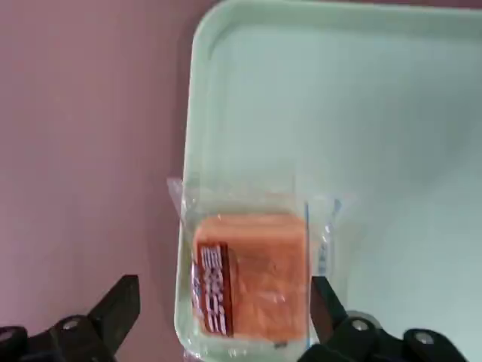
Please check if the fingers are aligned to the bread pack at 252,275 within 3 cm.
yep
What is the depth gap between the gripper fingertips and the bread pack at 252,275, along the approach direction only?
0.015 m
